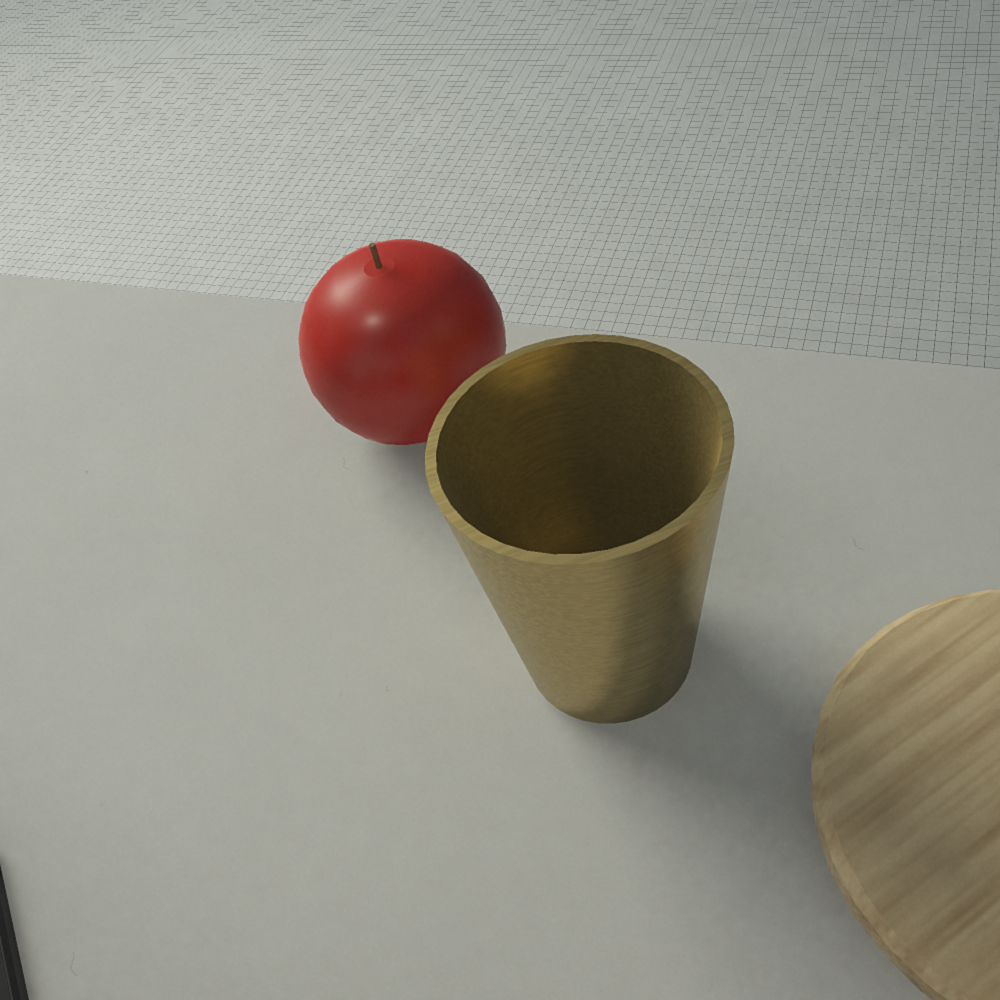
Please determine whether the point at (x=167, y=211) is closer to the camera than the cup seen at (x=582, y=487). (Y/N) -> N
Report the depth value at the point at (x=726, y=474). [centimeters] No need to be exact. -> about 25 cm
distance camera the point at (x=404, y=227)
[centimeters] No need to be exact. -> about 199 cm
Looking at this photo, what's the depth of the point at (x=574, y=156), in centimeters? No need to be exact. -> about 205 cm
